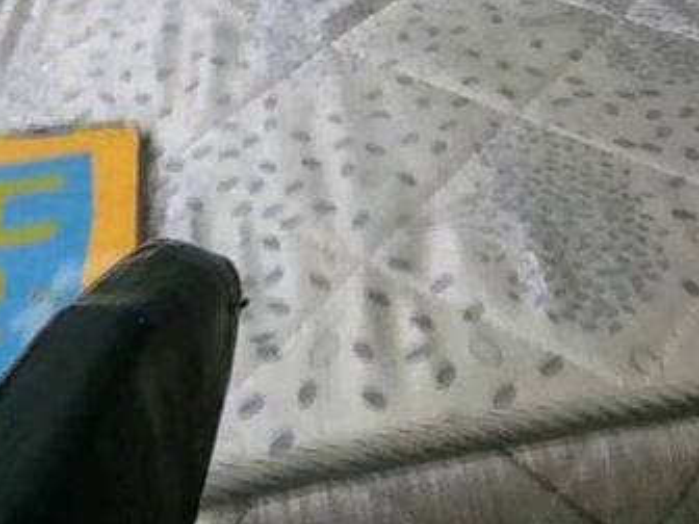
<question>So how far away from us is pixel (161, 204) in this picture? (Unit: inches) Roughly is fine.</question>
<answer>I'd say 12 in.</answer>
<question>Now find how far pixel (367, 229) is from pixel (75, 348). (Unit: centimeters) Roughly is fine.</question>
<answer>Approximately 23 cm.</answer>
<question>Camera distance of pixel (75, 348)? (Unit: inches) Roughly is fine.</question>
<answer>Estimated at 3 in.</answer>
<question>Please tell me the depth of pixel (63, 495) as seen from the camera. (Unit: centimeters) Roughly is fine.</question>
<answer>6 cm.</answer>
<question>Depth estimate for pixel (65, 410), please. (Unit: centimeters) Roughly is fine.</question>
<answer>Pixel (65, 410) sits about 7 cm away.</answer>
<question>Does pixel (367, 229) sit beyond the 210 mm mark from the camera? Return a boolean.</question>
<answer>true</answer>
